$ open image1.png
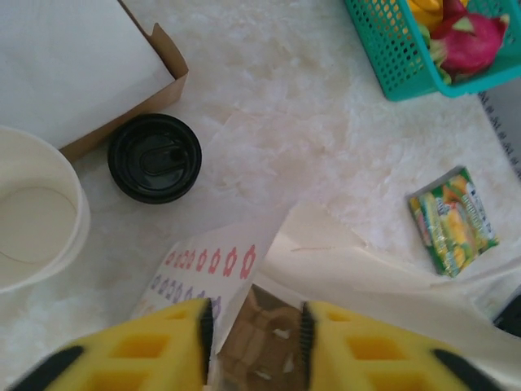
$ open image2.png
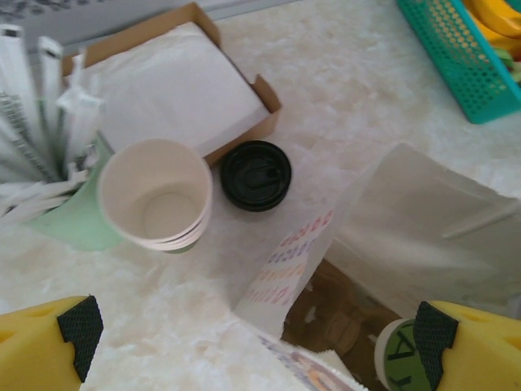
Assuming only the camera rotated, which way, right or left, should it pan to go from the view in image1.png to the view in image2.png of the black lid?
left

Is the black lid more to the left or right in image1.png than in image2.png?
left

